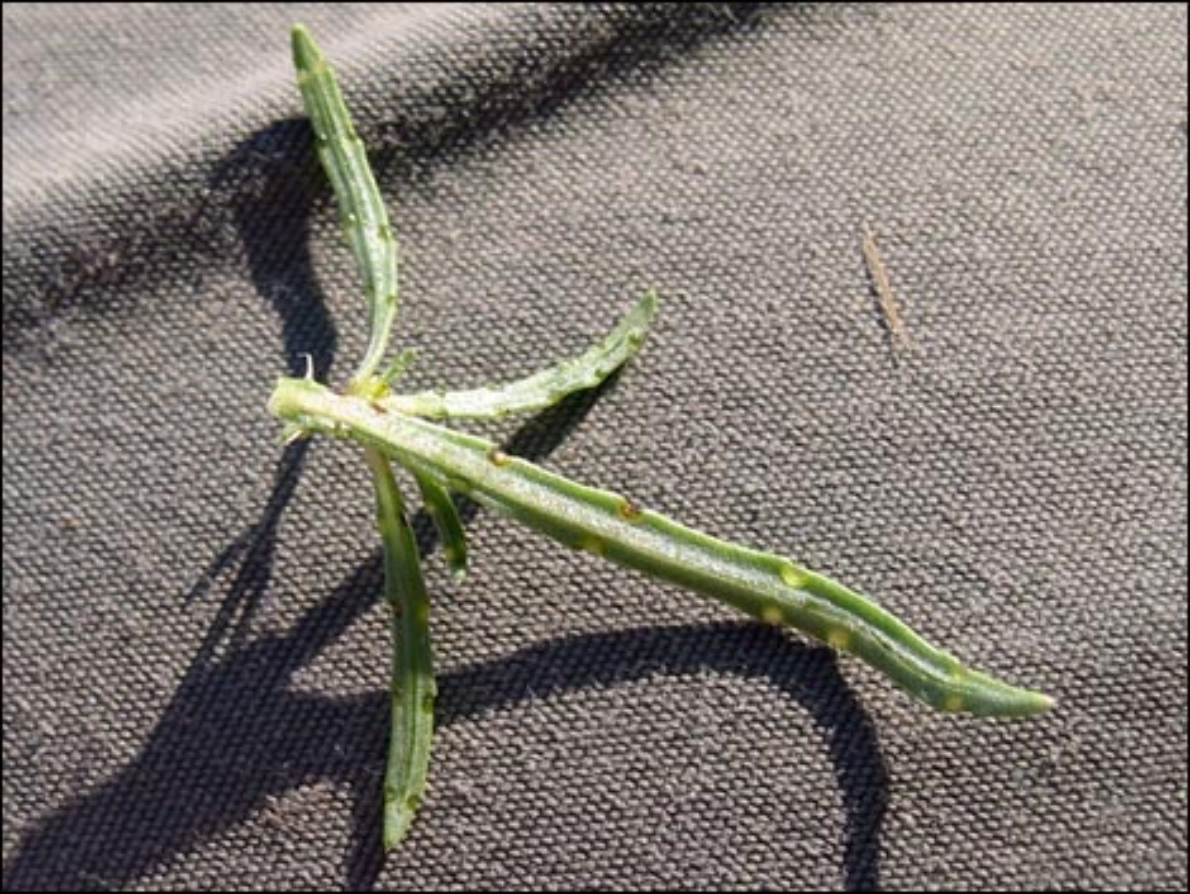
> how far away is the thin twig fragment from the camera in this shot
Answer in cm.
10.2 cm.
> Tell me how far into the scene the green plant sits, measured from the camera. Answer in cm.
9.2 cm.
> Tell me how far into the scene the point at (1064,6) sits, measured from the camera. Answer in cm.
10.5 cm.
